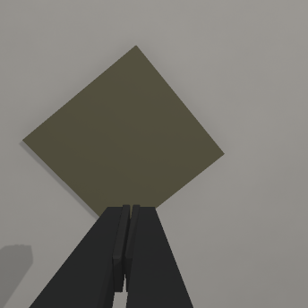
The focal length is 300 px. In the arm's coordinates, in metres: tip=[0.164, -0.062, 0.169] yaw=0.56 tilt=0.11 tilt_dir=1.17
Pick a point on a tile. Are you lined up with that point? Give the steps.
Tile: at (125, 139)
Where the gripper would land: (132, 138)
Error right in the picture ~ -0.006 m
Error up in the picture ~ 0.000 m
Picture right, in the arm's axes = (cos(yaw), sin(yaw)) = (cos(0.56), sin(0.56)) = (0.847, 0.531)
Picture up, in the arm's axes = (-sin(yaw), cos(yaw)) = (-0.531, 0.847)
Move = error right * picture right + error up * picture up = -0.006 * (0.847, 0.531) + 0.000 * (-0.531, 0.847) = (-0.005, -0.003) m
Target = tip + move = (0.164, -0.062) + (-0.005, -0.003) = (0.159, -0.065) m
Distance to move = sqrt((-0.005)**2 + (-0.003)**2) = 0.006 m
Lined up (within 0.02 m)? 0.006 < 0.02, so yes
